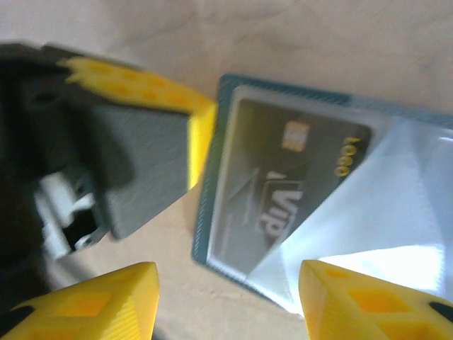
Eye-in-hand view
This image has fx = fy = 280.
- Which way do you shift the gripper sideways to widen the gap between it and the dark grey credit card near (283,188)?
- Left.
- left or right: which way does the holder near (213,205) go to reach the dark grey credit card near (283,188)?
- Right.
